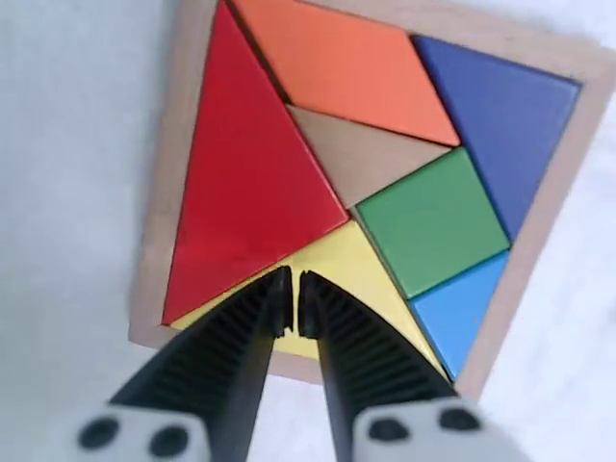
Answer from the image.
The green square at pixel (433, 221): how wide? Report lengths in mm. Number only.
36
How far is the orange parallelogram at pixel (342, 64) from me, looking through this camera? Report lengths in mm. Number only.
118
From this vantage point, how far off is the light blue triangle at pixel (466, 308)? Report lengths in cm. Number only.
13.7
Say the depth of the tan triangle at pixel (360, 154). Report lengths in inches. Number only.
4.9
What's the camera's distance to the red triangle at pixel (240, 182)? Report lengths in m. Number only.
0.127
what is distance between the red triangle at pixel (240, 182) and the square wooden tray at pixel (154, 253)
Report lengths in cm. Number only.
3.6
